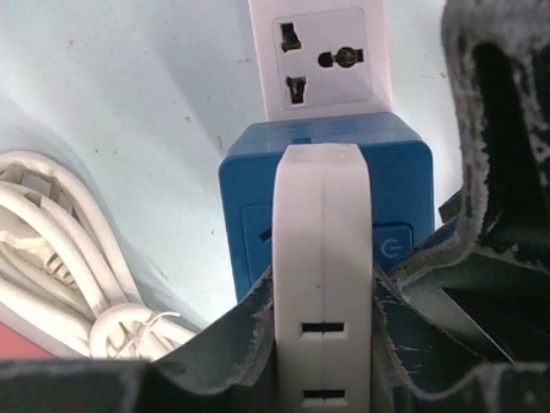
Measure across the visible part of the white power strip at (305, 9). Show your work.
Physical size ≈ 4.8 cm
Edges: (251, 14), (382, 3)
Size in pixels = √((382 - 251)² + (14 - 3)²) = 131 px
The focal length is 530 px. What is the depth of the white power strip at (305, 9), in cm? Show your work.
Depth = focal length · physical size / size in pixels = 530 · 4.8 / 131 = 19.4 cm
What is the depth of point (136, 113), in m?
0.23
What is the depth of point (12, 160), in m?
0.22
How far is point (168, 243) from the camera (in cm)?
24.9
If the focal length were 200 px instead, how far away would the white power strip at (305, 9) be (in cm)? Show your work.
Depth = focal length · physical size / size in pixels = 200 · 4.8 / 131 = 7.3 cm
